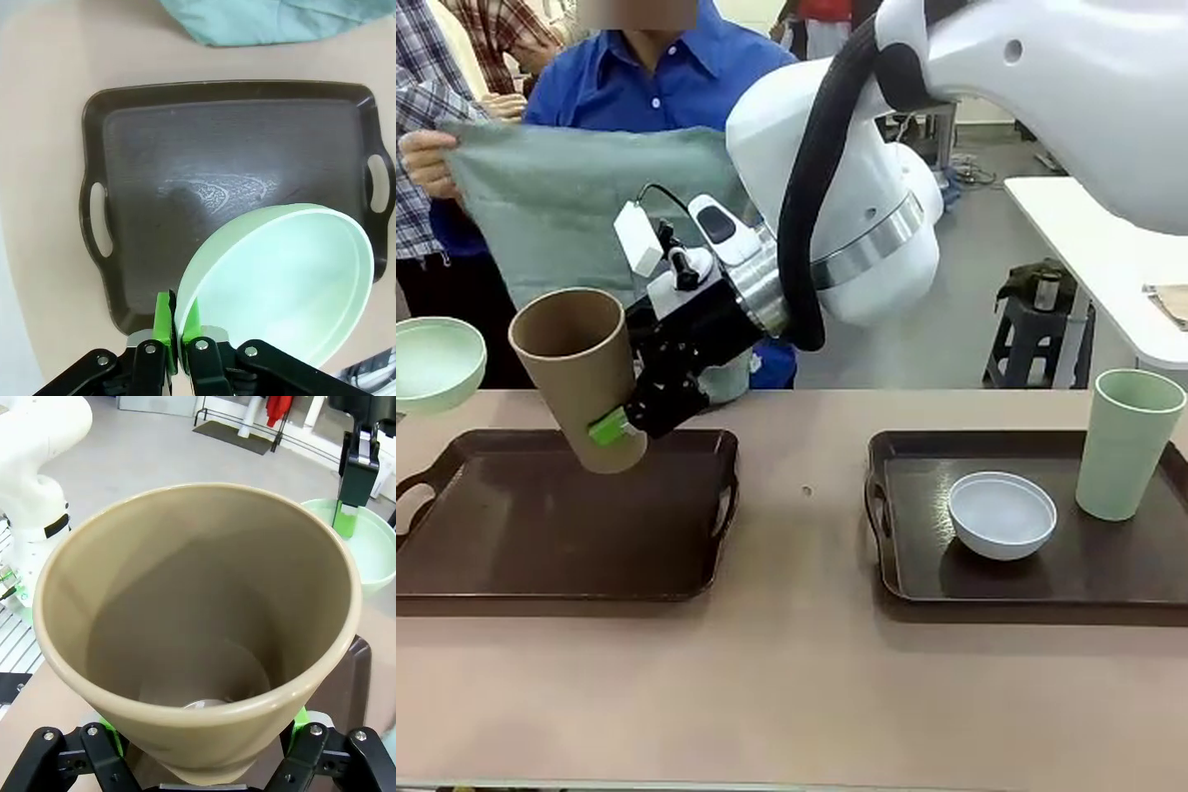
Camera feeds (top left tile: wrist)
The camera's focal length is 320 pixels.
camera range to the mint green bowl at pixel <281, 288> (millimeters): 169
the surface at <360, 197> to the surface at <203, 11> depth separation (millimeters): 89
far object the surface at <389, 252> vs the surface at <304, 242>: surface at <389, 252>
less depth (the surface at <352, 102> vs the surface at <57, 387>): surface at <57, 387>
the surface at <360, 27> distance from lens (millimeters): 417
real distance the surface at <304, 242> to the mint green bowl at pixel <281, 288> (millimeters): 32
